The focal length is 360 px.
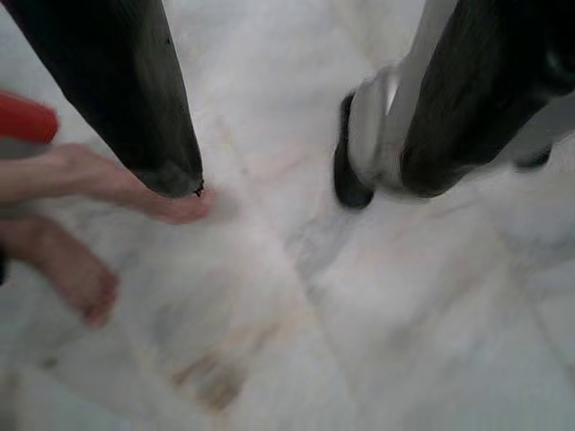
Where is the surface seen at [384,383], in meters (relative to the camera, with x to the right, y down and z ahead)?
(0.153, 0.259, 0.574)

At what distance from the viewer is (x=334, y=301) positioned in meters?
0.583

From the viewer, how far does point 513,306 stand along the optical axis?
0.567m

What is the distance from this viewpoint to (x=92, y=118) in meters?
0.064

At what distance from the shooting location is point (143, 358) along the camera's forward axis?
0.605 m

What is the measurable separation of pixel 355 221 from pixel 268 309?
200 mm

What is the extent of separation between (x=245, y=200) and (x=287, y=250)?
0.342ft

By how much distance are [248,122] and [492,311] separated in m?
0.489

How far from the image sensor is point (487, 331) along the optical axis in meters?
0.568

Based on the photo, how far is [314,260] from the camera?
1.918 ft

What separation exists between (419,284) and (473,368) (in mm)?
154

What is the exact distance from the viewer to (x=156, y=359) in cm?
60.3

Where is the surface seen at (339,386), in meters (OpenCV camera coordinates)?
(0.081, 0.266, 0.579)

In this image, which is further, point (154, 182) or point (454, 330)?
point (454, 330)

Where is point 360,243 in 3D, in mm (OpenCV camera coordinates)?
(116, 37, 582)

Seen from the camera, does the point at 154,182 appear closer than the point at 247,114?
Yes

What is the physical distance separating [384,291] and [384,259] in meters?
0.050

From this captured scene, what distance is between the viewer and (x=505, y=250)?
0.570 metres

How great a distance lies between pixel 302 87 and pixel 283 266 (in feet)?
0.949

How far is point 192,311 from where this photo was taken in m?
0.599
